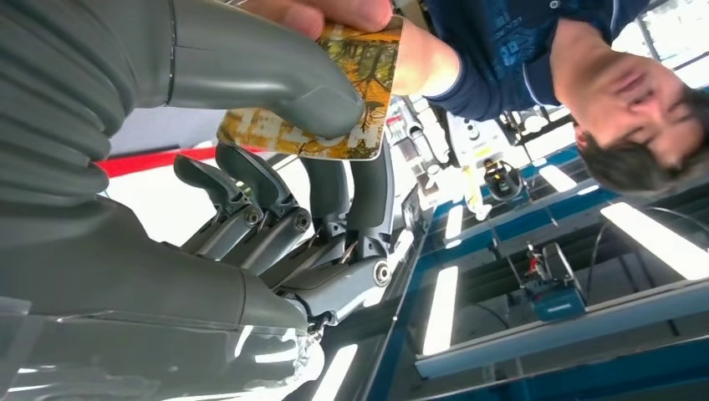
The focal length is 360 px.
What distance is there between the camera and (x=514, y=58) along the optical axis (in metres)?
0.696

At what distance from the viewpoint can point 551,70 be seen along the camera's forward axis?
2.231ft

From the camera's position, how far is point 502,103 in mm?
750

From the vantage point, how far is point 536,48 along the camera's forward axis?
68.0 centimetres
